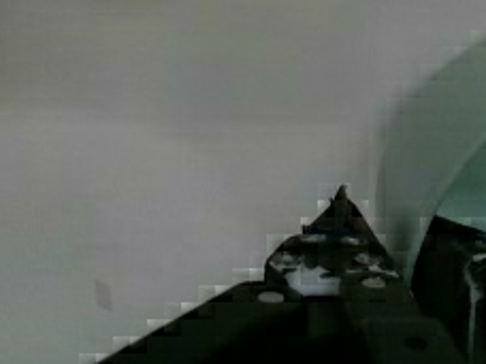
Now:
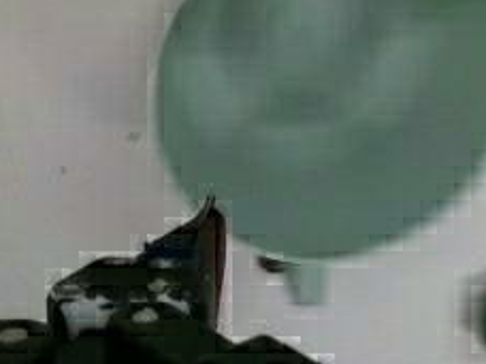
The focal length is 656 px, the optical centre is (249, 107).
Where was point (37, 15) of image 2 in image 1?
out of view
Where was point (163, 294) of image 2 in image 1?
on the gripper
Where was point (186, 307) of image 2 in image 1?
on the gripper
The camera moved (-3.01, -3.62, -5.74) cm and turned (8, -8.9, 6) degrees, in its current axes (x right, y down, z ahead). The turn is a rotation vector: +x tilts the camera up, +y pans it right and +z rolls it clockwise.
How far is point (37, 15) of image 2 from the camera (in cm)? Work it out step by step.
In image 1: out of view, so can't triangulate
Estimated depth ≈ 30.8 cm
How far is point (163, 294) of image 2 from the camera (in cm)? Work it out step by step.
In image 1: it moves with the camera, so can't triangulate
Estimated depth ≈ 10.8 cm
